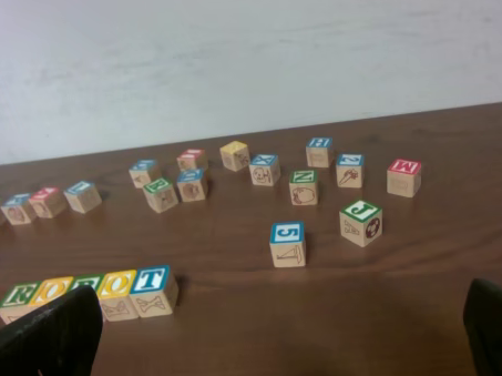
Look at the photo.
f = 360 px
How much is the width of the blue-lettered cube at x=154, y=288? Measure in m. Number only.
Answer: 0.041
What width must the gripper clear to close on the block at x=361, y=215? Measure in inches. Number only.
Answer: 1.5
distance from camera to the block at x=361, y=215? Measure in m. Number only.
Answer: 0.339
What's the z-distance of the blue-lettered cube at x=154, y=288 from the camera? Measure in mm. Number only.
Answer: 297
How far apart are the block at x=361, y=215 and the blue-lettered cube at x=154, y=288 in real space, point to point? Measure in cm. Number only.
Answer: 19.5
